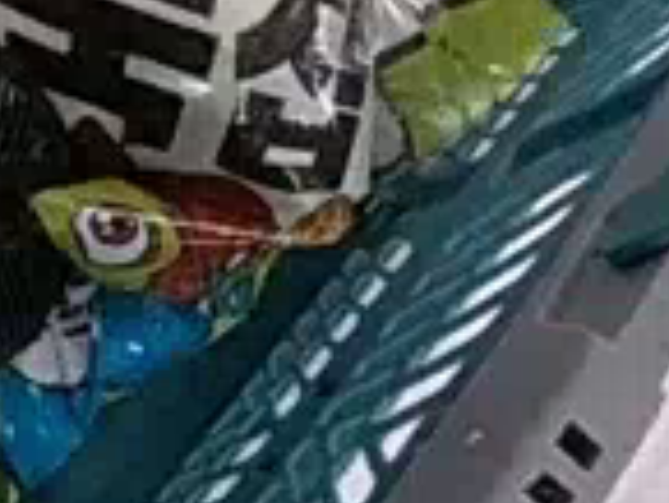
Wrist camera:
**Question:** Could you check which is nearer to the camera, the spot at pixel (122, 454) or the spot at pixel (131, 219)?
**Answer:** the spot at pixel (131, 219)

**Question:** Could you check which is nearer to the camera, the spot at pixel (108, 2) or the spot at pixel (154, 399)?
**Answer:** the spot at pixel (108, 2)

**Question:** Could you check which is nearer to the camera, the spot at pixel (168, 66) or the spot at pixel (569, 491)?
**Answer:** the spot at pixel (569, 491)

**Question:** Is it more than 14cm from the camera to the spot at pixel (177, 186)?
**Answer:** yes

